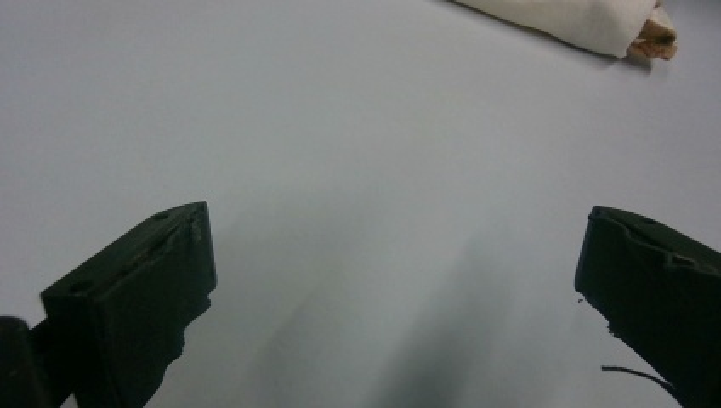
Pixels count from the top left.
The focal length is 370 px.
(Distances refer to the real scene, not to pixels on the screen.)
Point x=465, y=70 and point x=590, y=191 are 3.7 inches apart.
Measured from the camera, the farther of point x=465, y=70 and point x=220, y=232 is point x=465, y=70.
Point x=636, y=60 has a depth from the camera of 9.2 inches.
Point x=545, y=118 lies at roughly 7.6 inches from the camera.
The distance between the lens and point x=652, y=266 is 2.7 inches.
